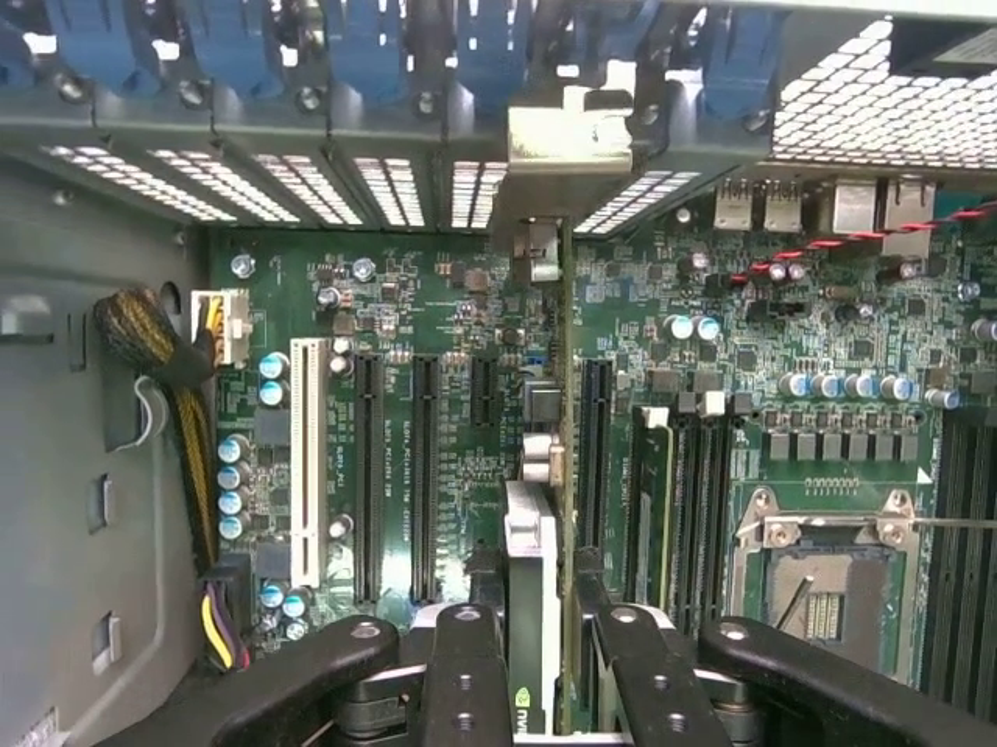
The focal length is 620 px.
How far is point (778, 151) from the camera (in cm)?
18.2
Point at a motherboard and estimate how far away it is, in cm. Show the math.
Position in the image: (764, 396)
Endpoints: (219, 414), (941, 448)
Apparent span = √((941 − 219)² + (448 − 414)²) = 723 px
Physical span ≈ 27.7 cm
Depth = focal length × physical span ÷ apparent span = 620 × 27.7 ÷ 723 = 23.8 cm
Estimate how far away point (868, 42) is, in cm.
11.4
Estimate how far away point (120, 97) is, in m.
0.104
